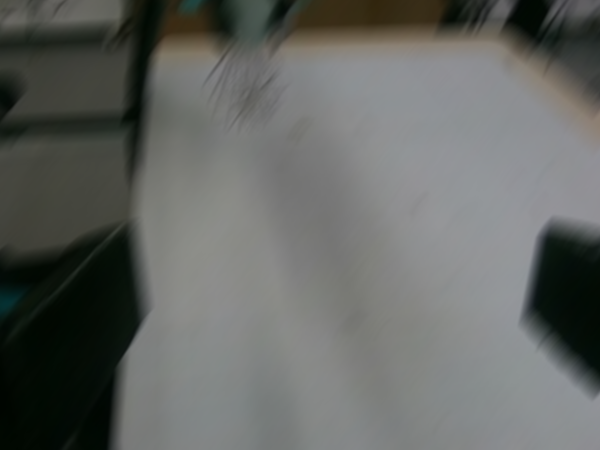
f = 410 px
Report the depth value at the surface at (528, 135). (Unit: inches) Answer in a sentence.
The surface at (528, 135) sits 18.7 in from the camera.

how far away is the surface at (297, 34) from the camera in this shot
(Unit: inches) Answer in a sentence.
Seen from the camera, the surface at (297, 34) lies at a depth of 75.0 in.

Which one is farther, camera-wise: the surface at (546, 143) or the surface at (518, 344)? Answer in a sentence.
Of the pair the surface at (546, 143) and the surface at (518, 344), the one farther out is the surface at (546, 143).

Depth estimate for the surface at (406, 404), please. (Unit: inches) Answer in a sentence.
From the lens, the surface at (406, 404) is about 10.3 in away.

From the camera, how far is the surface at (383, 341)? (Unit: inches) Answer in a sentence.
The range from the camera to the surface at (383, 341) is 11.4 in.

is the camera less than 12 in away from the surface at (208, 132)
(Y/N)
N

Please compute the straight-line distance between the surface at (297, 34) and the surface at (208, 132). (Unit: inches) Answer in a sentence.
A straight line from the surface at (297, 34) to the surface at (208, 132) would be 65.4 in long.

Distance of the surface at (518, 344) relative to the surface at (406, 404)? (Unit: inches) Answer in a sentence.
The vector from the surface at (406, 404) to the surface at (518, 344) has a length of 3.9 in.

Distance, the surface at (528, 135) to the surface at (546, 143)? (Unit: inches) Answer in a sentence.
From the surface at (528, 135) to the surface at (546, 143) it is 0.8 in.

